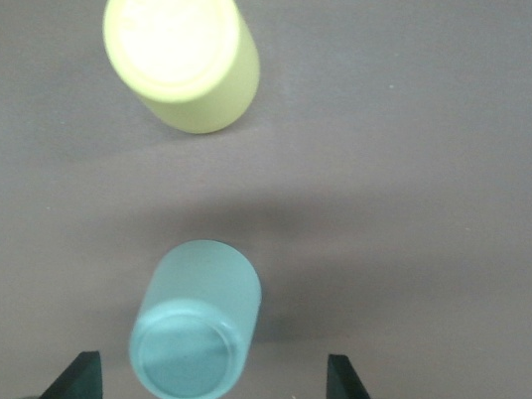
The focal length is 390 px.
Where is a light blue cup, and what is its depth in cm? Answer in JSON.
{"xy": [192, 336], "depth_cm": 18.0}
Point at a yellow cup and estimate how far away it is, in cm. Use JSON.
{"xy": [178, 39], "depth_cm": 15.4}
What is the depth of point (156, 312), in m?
0.18
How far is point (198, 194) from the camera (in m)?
0.25
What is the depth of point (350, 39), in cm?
23.2
